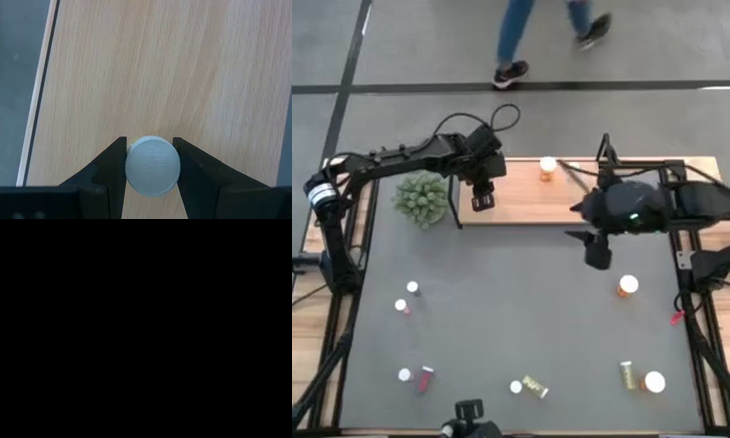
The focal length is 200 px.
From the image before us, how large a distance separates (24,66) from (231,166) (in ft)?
4.07

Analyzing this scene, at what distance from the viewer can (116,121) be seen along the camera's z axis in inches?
6.30

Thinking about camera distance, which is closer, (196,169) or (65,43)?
(196,169)

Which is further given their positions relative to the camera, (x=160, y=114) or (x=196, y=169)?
(x=160, y=114)

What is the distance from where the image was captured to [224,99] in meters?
0.15

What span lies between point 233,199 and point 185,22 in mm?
142

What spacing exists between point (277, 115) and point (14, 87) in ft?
4.18

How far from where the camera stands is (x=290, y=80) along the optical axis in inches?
5.86

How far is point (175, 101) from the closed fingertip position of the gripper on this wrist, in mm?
57

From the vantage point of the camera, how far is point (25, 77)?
3.534ft

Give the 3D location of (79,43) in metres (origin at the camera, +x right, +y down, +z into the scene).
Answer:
(-0.058, -0.058, 0.168)

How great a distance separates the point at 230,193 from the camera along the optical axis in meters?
0.06

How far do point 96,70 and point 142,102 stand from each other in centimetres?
4.8

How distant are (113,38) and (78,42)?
0.105ft

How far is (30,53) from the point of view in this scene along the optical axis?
1.09m

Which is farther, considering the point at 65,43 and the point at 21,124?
the point at 21,124

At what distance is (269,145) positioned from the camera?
0.15m

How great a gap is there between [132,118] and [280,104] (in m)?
0.11

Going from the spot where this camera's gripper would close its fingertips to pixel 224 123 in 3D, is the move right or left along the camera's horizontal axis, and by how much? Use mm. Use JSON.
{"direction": "right", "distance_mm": 56}

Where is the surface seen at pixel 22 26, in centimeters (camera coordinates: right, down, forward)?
(-72.4, -48.8, 110.5)

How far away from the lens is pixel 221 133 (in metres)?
0.15

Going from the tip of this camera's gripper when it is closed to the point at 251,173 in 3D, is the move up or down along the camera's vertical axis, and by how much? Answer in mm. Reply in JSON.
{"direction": "down", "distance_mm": 26}

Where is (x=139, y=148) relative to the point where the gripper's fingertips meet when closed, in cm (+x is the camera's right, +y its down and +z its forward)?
(-0.5, -0.3, -2.1)

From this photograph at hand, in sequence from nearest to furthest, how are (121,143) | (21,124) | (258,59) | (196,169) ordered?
(196,169)
(121,143)
(258,59)
(21,124)

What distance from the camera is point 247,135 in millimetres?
149

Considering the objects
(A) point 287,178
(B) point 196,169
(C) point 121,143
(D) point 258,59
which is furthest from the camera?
(A) point 287,178

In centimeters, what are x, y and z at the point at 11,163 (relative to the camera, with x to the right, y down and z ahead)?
(-76.0, 30.4, 104.8)
